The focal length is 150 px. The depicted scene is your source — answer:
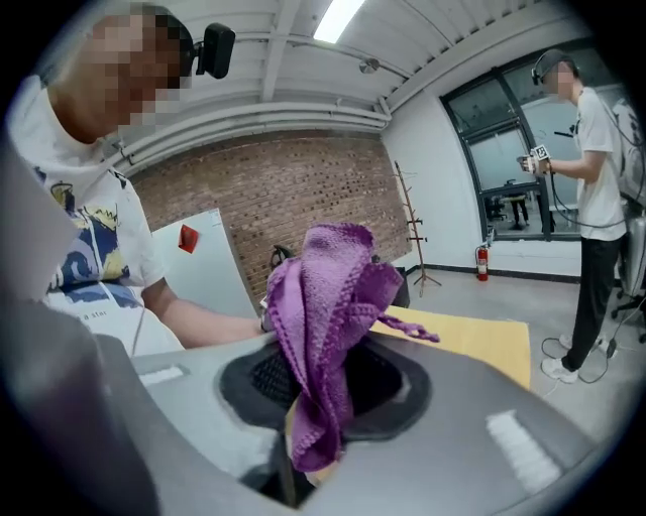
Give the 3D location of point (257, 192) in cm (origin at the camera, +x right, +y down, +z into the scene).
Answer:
(-77.6, -68.7, 152.5)

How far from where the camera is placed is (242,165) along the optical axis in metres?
1.432

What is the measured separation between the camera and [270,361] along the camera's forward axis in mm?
64

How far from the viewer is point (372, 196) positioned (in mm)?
2176

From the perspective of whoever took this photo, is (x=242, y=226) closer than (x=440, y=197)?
Yes

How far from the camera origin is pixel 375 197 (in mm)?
2198

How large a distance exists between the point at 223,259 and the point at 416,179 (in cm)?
265.0

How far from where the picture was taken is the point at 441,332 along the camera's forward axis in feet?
1.373

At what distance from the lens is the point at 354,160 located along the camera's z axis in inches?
80.02

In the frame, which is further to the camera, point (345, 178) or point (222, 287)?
point (345, 178)

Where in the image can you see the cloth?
(326, 301)

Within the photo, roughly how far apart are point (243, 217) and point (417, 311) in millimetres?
1691

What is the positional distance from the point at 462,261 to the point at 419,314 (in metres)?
2.044

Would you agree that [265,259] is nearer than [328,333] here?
No

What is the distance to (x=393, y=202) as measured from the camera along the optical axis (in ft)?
7.660

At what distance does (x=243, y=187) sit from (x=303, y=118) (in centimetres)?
107.4

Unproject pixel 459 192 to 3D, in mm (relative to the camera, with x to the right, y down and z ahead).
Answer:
(1747, -832, 1582)

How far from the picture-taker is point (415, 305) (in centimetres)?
163.5
